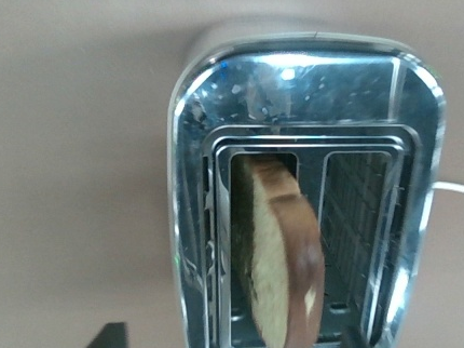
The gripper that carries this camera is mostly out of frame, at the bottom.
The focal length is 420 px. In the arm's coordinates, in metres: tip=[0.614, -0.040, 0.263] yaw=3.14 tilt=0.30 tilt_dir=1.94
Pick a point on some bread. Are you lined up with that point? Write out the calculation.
Bread: at (277, 252)
Going straight down, the gripper lands at: (227, 233)
Error right in the picture ≈ 0.024 m
Error up in the picture ≈ 0.008 m (measured parallel to the ground, though from here the point appears below the landing spot)
Picture right, in the arm's axes = (cos(yaw), sin(yaw)) = (cos(3.14), sin(3.14)) = (-1.000, 0.002)
Picture up, in the arm's axes = (-sin(yaw), cos(yaw)) = (-0.002, -1.000)
Move = error right * picture right + error up * picture up = 0.024 * (-1.000, 0.002) + 0.008 * (-0.002, -1.000) = (-0.024, -0.008) m
New position = tip + move = (0.614, -0.040) + (-0.024, -0.008) = (0.590, -0.048) m
Distance to move = sqrt((-0.024)^2 + (-0.008)^2) = 0.025 m
Lined up (within 0.02 m)? 0.025 >= 0.02, so no
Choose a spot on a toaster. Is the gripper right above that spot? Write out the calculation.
Toaster: at (300, 78)
Going straight down, the gripper lands at: (227, 233)
Error right in the picture ≈ 0.039 m
Error up in the picture ≈ 0.088 m
Picture right, in the arm's axes = (cos(yaw), sin(yaw)) = (cos(3.14), sin(3.14)) = (-1.000, 0.002)
Picture up, in the arm's axes = (-sin(yaw), cos(yaw)) = (-0.002, -1.000)
Move = error right * picture right + error up * picture up = 0.039 * (-1.000, 0.002) + 0.088 * (-0.002, -1.000) = (-0.039, -0.088) m
New position = tip + move = (0.614, -0.040) + (-0.039, -0.088) = (0.575, -0.128) m
Distance to move = sqrt((-0.039)^2 + (-0.088)^2) = 0.096 m
Lined up (within 0.02 m)? 0.096 >= 0.02, so no
